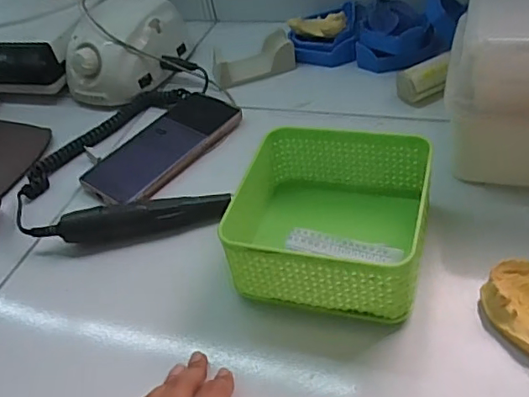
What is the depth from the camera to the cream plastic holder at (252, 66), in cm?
63.0
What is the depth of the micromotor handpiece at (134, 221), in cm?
46.4
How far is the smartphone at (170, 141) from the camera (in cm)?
54.4
